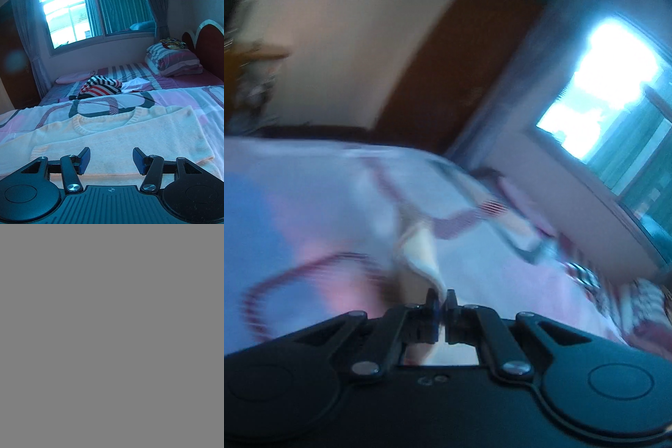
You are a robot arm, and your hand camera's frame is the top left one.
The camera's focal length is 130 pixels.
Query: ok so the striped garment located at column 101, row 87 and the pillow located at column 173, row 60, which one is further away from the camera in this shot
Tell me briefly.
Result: The pillow is deeper.
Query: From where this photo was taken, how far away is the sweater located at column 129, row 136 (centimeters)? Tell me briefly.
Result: 25.6 cm, roughly.
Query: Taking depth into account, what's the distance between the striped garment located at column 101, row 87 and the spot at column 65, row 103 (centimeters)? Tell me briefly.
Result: 42.3 cm
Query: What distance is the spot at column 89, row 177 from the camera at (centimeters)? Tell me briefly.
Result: I'd say 19.1 cm.
